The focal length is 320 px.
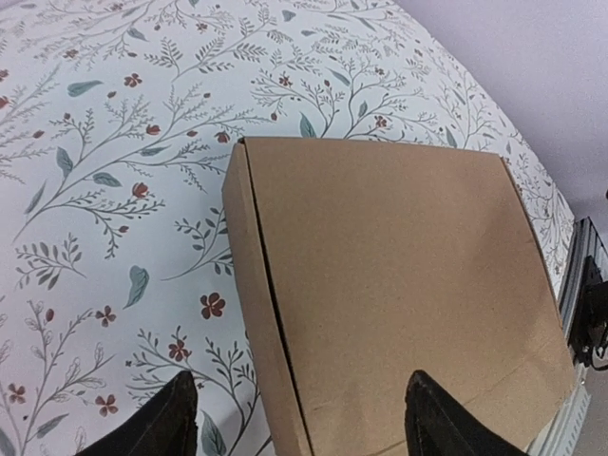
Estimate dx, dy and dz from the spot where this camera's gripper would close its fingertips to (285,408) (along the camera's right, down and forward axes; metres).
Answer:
(-0.007, 0.033, 0.041)

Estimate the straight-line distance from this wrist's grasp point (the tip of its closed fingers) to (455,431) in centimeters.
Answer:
4.9

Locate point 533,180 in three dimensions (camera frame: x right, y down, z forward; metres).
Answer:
(0.361, -0.065, 0.412)

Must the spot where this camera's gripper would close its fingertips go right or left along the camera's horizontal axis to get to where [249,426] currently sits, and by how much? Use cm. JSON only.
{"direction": "left", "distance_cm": 3.2}

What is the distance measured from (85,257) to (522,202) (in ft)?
1.19

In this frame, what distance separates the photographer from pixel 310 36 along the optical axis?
342 millimetres

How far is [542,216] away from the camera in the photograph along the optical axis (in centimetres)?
38.5

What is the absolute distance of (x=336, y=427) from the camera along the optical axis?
13.0cm

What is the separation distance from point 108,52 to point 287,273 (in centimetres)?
26.7

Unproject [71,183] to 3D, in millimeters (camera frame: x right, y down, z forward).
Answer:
(-161, -28, 188)

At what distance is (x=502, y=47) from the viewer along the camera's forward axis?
0.44 metres

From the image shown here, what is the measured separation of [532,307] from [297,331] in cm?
20.2

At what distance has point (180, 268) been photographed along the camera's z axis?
19.6 centimetres

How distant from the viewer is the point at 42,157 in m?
0.18

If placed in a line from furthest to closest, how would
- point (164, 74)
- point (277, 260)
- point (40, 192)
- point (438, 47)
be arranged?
point (438, 47)
point (164, 74)
point (40, 192)
point (277, 260)

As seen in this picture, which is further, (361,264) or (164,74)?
(164,74)

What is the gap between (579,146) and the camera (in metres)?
0.42

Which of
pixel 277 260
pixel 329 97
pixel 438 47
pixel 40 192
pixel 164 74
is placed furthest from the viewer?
pixel 438 47

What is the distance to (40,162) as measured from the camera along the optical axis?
0.601ft

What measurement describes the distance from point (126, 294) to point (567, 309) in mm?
508

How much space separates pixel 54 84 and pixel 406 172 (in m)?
0.30

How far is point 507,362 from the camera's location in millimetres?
180

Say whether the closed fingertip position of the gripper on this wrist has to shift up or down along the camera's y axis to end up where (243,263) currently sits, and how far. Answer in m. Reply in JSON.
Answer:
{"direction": "up", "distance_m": 0.030}

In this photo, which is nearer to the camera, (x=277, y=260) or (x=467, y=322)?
(x=277, y=260)

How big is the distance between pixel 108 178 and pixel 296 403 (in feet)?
0.62

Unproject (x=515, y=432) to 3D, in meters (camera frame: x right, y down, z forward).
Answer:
(0.148, 0.145, 0.158)

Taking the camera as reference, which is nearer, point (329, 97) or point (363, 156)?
point (363, 156)
